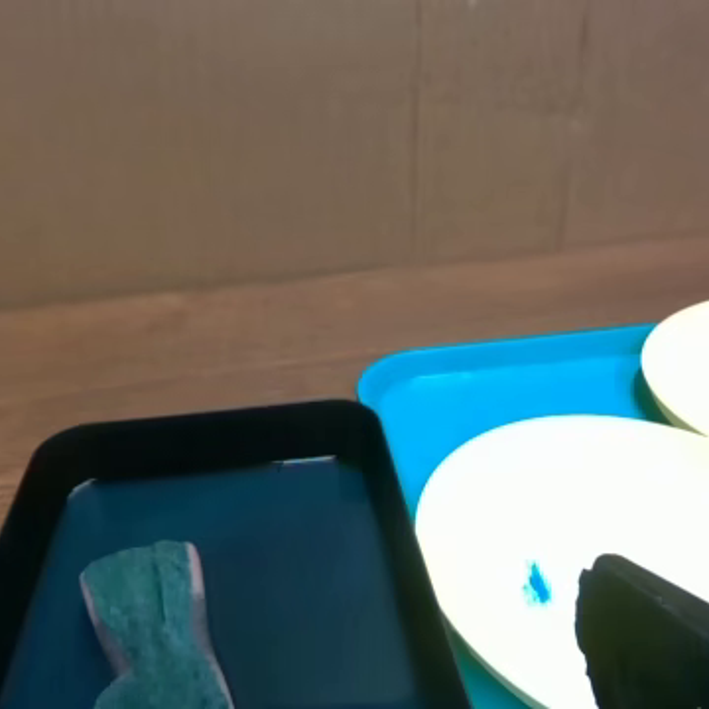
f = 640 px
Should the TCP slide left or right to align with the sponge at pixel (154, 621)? left
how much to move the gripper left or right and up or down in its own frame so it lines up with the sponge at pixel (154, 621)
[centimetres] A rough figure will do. 5 cm left, 14 cm down
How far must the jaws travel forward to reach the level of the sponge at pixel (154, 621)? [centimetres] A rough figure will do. 12 cm
